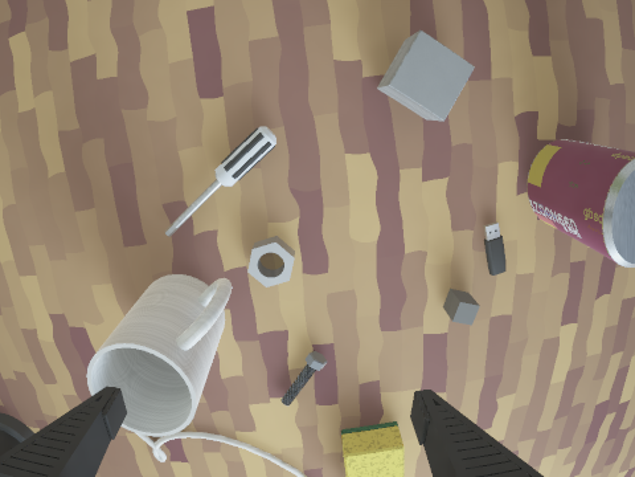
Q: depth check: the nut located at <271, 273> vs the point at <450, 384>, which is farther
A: point at <450, 384>
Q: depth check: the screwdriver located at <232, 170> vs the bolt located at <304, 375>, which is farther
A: bolt
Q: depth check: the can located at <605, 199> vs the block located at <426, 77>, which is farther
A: block
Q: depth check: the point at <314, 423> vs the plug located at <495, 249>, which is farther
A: point at <314, 423>
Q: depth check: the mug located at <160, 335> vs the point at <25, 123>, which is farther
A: point at <25, 123>
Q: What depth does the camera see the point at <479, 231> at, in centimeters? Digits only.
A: 33.1
